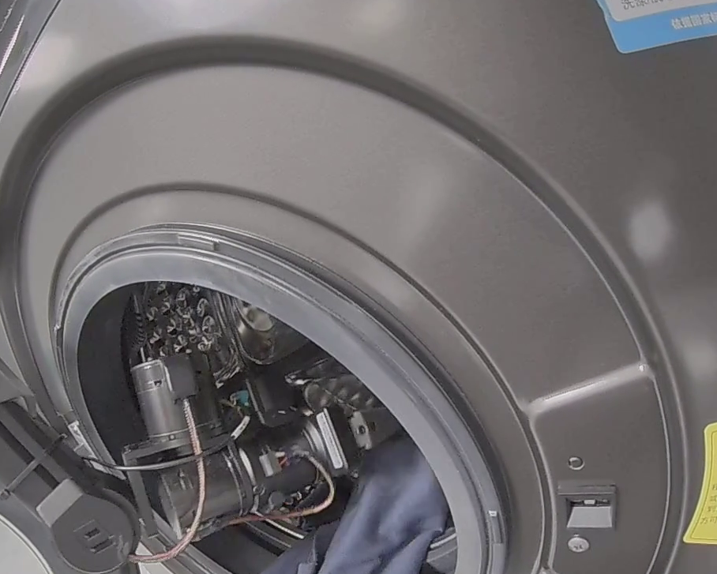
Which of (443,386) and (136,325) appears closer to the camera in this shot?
(443,386)

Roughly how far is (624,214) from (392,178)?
0.061 metres

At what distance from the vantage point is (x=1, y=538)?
0.762 ft

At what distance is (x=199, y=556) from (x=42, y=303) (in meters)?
0.263

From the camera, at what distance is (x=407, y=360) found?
0.458 feet

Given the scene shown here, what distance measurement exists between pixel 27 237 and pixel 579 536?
335 millimetres

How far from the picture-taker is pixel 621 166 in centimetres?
9.4

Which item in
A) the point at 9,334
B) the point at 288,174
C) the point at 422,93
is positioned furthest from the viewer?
the point at 9,334

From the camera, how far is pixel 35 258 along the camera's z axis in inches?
8.64

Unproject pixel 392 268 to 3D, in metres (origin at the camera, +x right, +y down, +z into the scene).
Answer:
(0.011, -0.006, 0.136)

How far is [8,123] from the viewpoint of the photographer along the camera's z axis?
6.38 inches

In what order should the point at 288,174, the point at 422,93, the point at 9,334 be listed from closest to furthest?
the point at 422,93 < the point at 288,174 < the point at 9,334

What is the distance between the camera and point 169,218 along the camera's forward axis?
164 millimetres

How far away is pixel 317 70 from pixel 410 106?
2.8 cm

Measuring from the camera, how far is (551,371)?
124 millimetres

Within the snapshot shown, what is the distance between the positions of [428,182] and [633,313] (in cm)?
6.5

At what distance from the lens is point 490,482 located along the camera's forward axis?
0.140 m

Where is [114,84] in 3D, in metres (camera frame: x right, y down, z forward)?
(-0.088, -0.084, 0.139)

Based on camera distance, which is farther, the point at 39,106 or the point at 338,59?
the point at 39,106

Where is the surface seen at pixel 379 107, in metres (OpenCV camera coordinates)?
(0.007, -0.049, 0.114)

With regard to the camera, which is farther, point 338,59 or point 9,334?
point 9,334

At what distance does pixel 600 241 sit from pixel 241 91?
111mm

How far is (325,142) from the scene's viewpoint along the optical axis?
0.411ft
